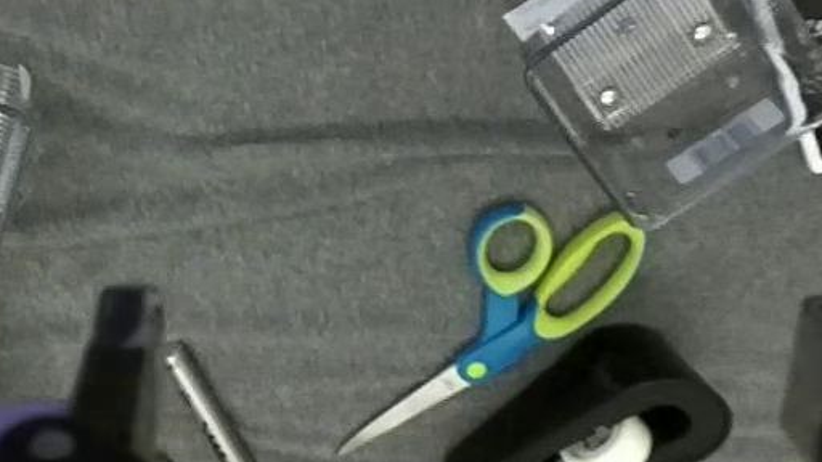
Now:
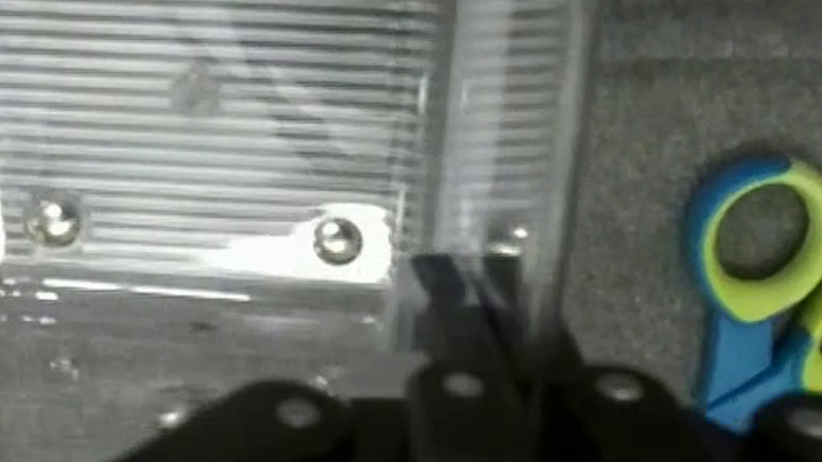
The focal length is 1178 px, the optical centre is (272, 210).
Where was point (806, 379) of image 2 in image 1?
[537, 326]
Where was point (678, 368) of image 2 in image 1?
[467, 321]
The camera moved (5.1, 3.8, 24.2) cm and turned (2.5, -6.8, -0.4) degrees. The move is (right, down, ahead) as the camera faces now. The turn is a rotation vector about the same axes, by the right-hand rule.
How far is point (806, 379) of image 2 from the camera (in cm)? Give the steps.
In image 1: (537, 326)
Lens distortion: small
With the camera's turn undone = (537, 326) rotated by (-2.5, 6.8, 0.4) degrees = (690, 386)
Shift in x = 690 - 806 = -116 px
Pixels from centre = 690 - 272 = 418 px
Depth = (focal length * move right - pixels from centre * move ahead) / shift = (1178 * 5.1 - 418 * 24.2) / (-116) = (6007.8 - 10115.6) / (-116) = -4107.8 / (-116) = 35.4 cm
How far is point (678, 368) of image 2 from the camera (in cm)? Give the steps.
In image 1: (467, 321)
Lens distortion: small
With the camera's turn undone = (467, 321) rotated by (-2.5, 6.8, 0.4) degrees = (615, 379)
Shift in x = 615 - 678 = -63 px
Pixels from centre = 615 - 272 = 343 px
Depth = (focal length * move right - pixels from centre * move ahead) / shift = (1178 * 5.1 - 343 * 24.2) / (-63) = (6007.8 - 8300.6) / (-63) = -2292.8 / (-63) = 36.4 cm
